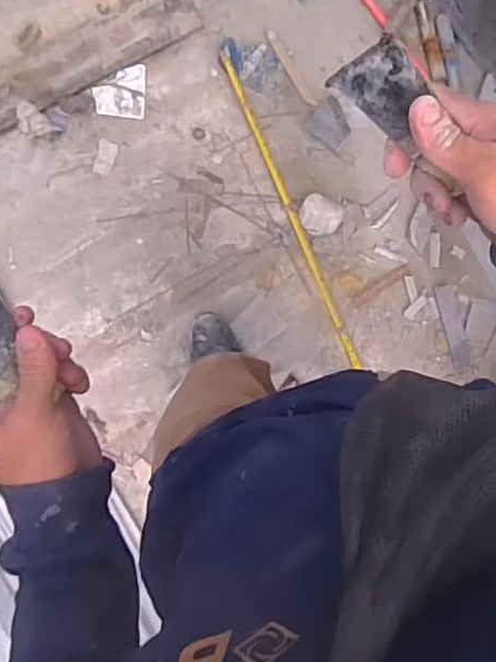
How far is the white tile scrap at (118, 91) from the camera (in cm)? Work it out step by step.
Opposite edges: (137, 64), (136, 120)
Real span ~ 13.1 cm
Span in the image = sqrt((137 - 136)**2 + (120 - 64)**2) = 56 px
Focal length ~ 640 px
Distance = focal length * real span / span in the image = 640 * 13.1 / 56 = 149.7 cm
